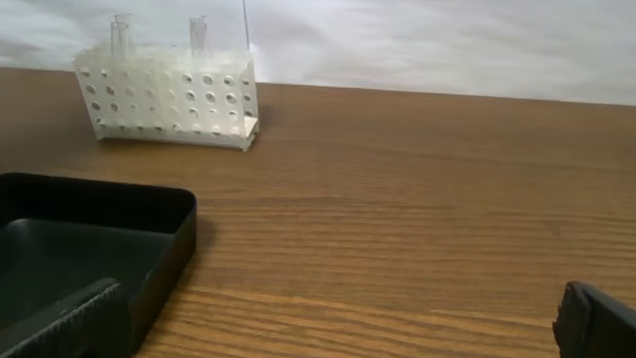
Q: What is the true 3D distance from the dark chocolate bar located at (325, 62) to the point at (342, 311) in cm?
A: I can't see the dark chocolate bar here.
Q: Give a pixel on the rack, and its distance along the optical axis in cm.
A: (169, 97), 46.4 cm
